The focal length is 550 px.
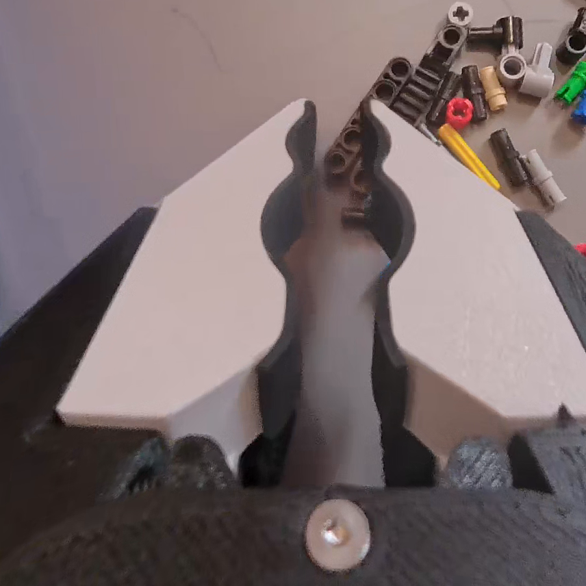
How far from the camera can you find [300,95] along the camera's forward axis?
15.6cm

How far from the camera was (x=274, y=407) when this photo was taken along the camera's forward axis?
8.1 cm

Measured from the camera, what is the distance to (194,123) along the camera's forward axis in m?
0.161

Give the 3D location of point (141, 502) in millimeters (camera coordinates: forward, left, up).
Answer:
(60, 14, -18)

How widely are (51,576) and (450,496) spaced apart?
36 millimetres

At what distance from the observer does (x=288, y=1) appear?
0.154 m

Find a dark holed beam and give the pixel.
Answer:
(348, 152)

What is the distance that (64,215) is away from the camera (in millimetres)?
169

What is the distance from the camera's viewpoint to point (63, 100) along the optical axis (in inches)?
6.59

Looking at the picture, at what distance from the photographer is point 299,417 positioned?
162mm

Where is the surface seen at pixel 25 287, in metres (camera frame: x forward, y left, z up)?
(0.172, 0.076, 0.005)

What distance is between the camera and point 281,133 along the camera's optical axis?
0.112 metres
